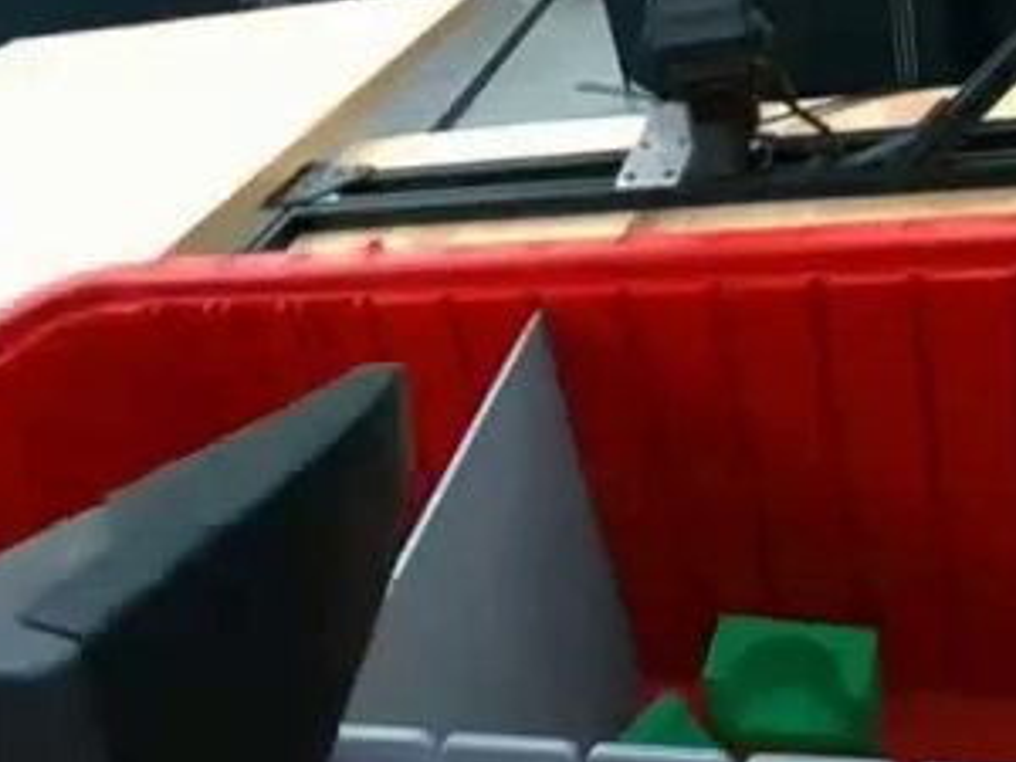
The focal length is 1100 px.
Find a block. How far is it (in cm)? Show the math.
Location: (787, 672)
Opposite edges: (706, 685), (878, 685)
Size in the image = 878 - 706 = 172 px
True size ≈ 6.2 cm
Distance from the camera = focal length * true size / size in the image = 1100 * 6.2 / 172 = 39.7 cm
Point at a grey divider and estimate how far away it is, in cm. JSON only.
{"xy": [502, 648], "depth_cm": 32.8}
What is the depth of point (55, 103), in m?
1.210
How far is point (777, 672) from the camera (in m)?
0.407
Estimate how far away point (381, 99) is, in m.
1.110
